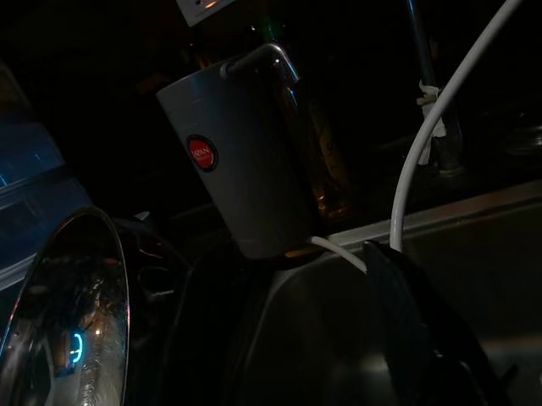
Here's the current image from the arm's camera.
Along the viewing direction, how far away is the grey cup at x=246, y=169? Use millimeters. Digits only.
412
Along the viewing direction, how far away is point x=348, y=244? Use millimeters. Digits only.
442
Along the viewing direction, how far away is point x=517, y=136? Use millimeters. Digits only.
428
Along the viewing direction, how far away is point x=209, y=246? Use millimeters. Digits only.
567
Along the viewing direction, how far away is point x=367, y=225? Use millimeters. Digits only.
444
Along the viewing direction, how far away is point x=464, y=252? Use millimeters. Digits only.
408
